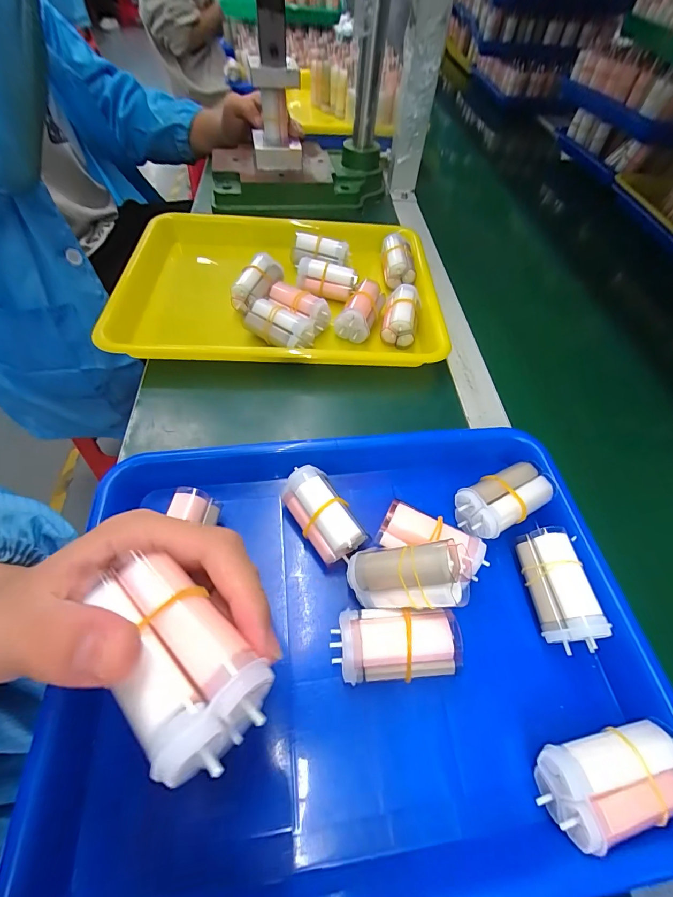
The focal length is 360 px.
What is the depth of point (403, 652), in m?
0.192
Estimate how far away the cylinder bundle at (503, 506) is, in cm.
25.9
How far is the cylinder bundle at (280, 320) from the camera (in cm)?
35.4
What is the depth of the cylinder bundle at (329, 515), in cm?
24.9
